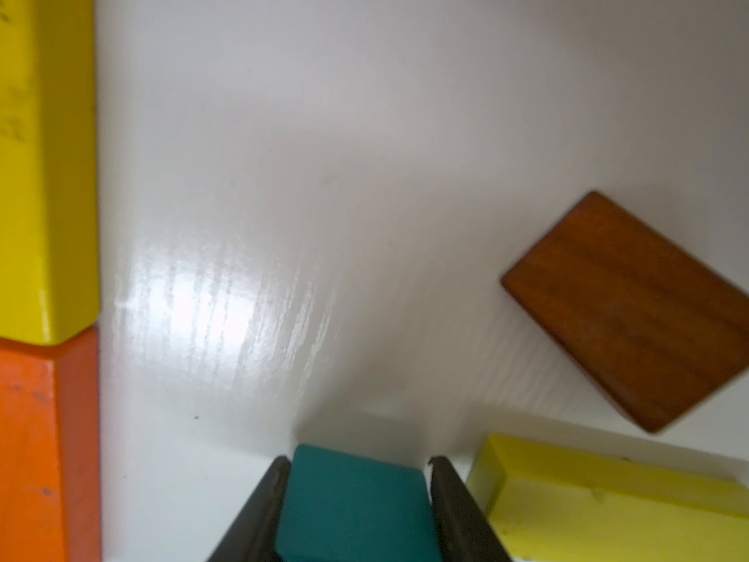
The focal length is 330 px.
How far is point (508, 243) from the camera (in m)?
0.088
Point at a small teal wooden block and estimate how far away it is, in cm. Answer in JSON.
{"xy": [355, 538], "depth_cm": 7.7}
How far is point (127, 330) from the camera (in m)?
0.090
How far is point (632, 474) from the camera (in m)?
0.103
